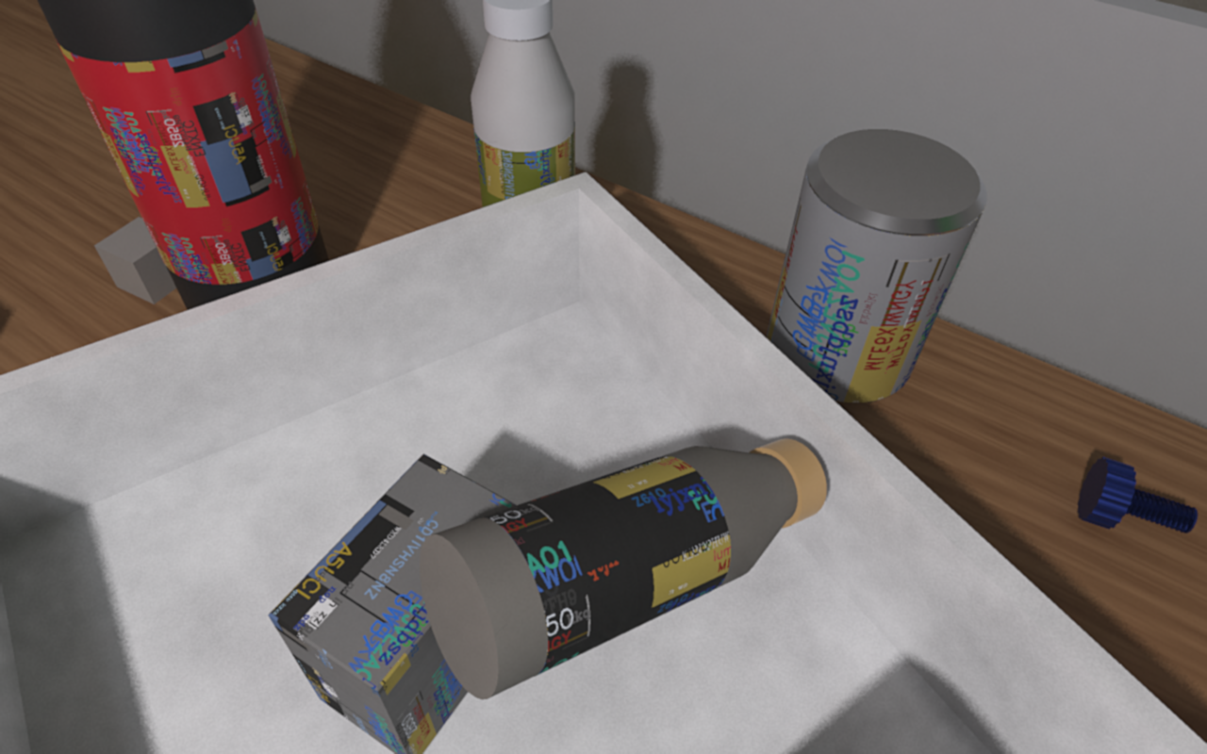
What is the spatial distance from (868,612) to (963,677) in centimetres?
4.3

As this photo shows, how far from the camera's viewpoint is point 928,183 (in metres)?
0.335

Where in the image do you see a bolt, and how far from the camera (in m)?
[1120,498], 0.336 m

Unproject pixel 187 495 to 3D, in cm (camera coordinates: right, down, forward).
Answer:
(-17.9, 5.1, 35.2)

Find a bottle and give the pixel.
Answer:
(521, 103)

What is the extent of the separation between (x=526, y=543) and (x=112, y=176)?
0.445 metres

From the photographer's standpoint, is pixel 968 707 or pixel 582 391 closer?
pixel 968 707

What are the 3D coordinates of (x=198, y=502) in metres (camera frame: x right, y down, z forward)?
(-0.173, 0.054, 0.349)

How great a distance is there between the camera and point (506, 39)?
35.0 centimetres

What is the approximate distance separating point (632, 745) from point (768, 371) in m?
0.143

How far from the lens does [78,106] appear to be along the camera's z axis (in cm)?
57.0

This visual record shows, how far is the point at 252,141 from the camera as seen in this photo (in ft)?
1.153

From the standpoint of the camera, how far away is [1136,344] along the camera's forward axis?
0.529 meters

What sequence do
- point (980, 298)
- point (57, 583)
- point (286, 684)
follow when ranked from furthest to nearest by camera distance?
1. point (980, 298)
2. point (57, 583)
3. point (286, 684)

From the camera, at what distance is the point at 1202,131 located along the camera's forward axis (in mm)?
437

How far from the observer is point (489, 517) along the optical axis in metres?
0.231

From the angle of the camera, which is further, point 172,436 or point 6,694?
point 172,436

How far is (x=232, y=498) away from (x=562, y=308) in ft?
0.604

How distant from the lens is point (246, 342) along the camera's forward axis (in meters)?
0.339
